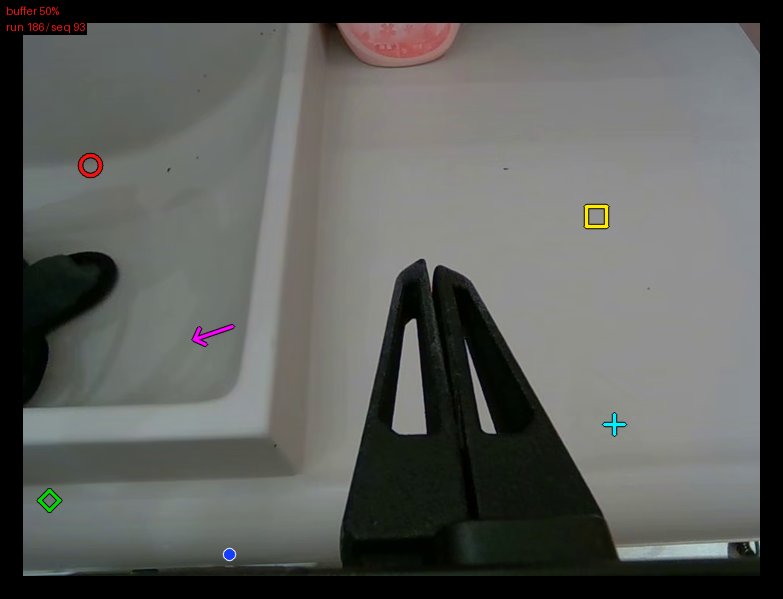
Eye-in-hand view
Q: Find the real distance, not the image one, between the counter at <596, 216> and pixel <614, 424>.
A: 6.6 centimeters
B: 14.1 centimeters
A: B
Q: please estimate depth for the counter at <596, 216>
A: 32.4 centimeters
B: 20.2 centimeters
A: A
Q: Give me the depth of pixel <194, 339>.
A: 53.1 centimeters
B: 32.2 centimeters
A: B
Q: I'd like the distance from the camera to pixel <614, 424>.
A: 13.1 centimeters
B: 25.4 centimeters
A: B
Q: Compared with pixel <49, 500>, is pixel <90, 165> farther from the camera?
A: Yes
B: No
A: A
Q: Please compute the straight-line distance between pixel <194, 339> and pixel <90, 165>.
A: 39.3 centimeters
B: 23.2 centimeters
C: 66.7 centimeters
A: B
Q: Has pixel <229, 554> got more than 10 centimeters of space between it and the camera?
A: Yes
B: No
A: A
